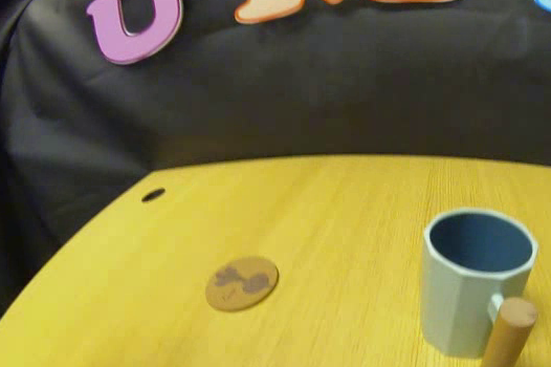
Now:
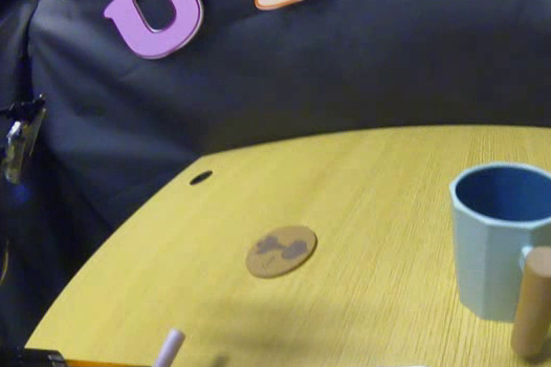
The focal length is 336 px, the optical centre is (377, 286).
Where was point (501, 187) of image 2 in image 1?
[471, 235]
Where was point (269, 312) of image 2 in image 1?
[234, 348]
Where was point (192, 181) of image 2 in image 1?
[143, 199]
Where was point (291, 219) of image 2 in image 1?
[250, 249]
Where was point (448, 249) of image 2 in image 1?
[411, 287]
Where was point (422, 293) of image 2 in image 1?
[387, 330]
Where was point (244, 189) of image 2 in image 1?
[200, 212]
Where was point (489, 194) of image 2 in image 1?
[461, 242]
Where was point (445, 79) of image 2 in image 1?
[408, 110]
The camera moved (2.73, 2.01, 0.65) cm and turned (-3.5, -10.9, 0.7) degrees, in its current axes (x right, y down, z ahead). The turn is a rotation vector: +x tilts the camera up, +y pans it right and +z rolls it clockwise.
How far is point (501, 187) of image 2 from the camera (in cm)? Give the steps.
In image 1: (471, 235)
Lens distortion: too large to triangulate
Depth by eye ≈ 23.6 cm
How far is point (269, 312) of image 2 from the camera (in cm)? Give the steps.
In image 1: (234, 348)
Lens distortion: too large to triangulate
Depth by eye ≈ 30.9 cm
